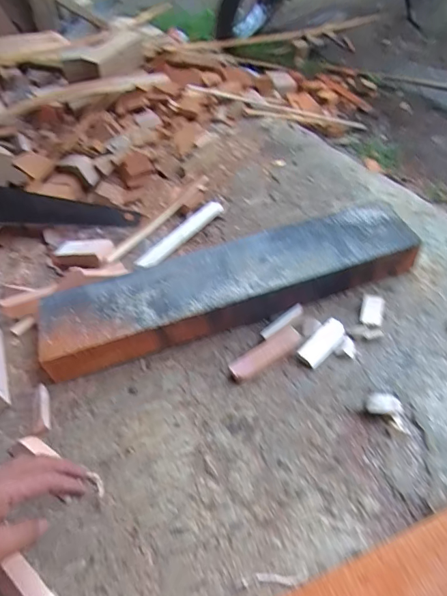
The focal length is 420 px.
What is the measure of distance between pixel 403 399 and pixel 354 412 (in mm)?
65

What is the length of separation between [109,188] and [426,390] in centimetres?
71.0

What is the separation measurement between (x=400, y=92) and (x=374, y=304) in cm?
98.0

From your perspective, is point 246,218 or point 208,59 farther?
point 208,59

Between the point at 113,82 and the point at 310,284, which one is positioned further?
the point at 113,82

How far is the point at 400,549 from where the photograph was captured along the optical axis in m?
0.404

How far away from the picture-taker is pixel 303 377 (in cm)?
57.3

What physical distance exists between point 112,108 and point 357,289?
792mm

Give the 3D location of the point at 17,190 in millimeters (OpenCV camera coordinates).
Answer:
(-415, -216, 847)

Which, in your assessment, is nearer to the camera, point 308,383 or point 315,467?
point 315,467

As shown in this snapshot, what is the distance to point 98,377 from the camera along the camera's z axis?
0.612 metres

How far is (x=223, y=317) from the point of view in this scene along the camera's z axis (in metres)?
0.615

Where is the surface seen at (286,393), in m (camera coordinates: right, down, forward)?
(0.084, 0.127, 0.561)

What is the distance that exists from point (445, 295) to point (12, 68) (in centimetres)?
131.9

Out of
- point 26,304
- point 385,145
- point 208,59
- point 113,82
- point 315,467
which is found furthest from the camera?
point 208,59

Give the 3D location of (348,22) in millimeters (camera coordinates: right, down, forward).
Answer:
(563, -1240, 1848)

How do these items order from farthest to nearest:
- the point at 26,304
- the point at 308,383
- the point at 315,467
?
the point at 26,304 → the point at 308,383 → the point at 315,467

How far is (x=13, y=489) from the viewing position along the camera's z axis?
37.9cm

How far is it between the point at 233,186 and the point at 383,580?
2.331ft

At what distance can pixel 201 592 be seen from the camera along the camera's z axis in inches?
16.97

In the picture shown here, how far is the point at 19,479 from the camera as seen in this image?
0.388 m

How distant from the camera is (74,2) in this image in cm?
169.4

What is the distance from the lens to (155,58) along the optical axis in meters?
1.208
